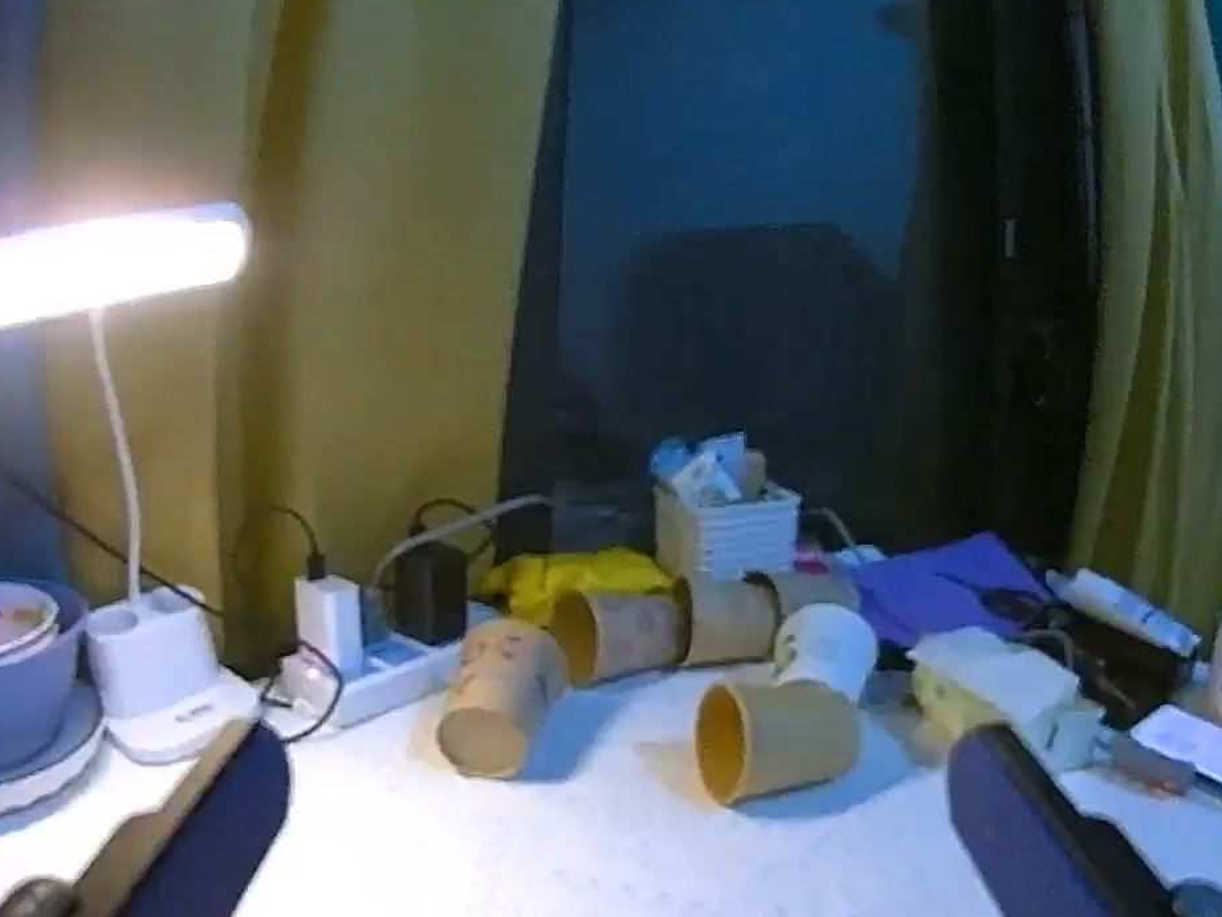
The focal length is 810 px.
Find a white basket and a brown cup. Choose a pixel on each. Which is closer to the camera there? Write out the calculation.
White basket: pixel (725, 542), depth ≈ 64.0 cm
Brown cup: pixel (512, 668), depth ≈ 46.8 cm
Compare the depths: 46.8 < 64.0
Closer to the camera: brown cup
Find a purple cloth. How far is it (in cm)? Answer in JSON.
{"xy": [917, 596], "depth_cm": 65.8}
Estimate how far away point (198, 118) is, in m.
0.40
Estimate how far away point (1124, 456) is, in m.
1.03
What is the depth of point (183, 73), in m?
0.38
